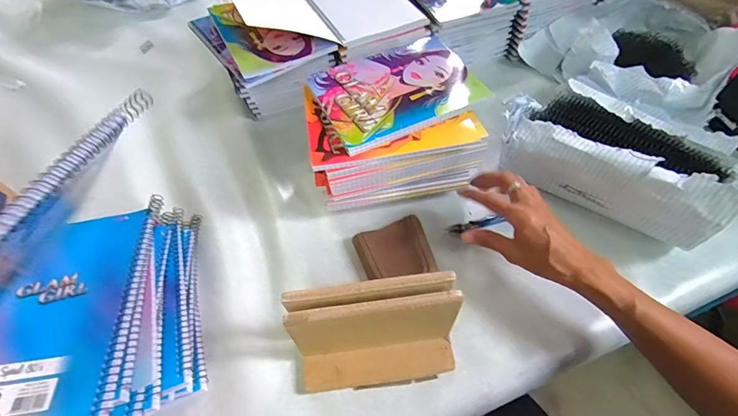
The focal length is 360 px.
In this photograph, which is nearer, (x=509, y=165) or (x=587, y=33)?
(x=509, y=165)

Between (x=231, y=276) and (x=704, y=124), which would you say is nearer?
(x=231, y=276)

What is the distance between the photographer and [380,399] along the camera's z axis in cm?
36.4

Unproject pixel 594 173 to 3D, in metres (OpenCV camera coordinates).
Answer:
(0.267, -0.041, 0.424)

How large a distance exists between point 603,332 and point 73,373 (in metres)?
0.512

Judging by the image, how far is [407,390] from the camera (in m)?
0.369

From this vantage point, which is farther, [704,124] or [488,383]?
[704,124]

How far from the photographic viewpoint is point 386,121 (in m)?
0.422

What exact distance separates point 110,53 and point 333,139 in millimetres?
615

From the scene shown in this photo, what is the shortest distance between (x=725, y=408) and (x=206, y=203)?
0.607 metres

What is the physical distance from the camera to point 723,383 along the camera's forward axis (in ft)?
1.015

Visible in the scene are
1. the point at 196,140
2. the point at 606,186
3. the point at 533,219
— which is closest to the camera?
the point at 533,219

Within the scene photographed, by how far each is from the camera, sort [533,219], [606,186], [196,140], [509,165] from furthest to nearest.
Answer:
[196,140] → [509,165] → [606,186] → [533,219]

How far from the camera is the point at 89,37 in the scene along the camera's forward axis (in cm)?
76.6

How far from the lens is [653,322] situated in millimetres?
330

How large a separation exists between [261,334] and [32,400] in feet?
0.622

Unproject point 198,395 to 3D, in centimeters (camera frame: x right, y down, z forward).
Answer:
(-17.7, 19.4, 37.1)

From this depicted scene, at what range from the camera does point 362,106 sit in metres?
0.440

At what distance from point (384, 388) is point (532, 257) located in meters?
0.203

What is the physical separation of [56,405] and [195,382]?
115 millimetres

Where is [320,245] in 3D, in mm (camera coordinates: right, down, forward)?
(-65, 49, 478)

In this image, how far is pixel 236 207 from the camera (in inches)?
19.76

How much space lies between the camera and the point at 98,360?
0.300 m
